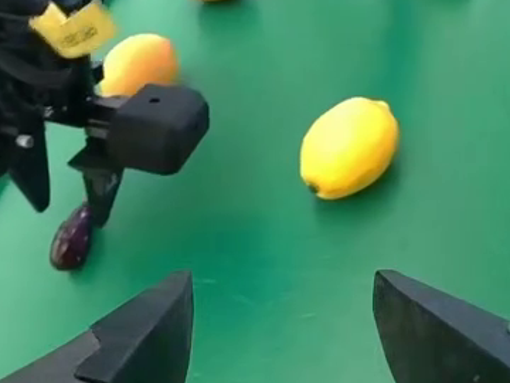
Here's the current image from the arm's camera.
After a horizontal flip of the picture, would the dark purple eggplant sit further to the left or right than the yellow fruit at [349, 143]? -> right
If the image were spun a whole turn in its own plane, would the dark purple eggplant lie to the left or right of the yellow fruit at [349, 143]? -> left
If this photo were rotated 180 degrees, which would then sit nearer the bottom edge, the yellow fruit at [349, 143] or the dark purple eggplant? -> the yellow fruit
